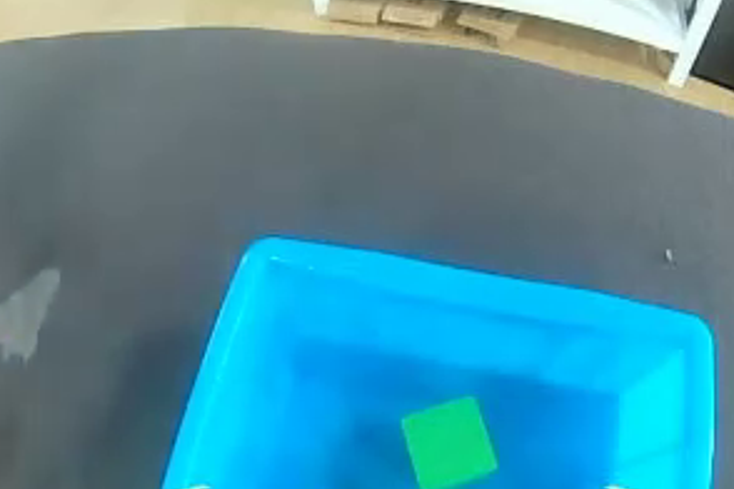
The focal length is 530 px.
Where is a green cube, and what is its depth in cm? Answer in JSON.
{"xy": [450, 447], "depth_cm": 18.6}
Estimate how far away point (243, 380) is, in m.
0.184
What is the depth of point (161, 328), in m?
0.245
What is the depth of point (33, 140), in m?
0.306
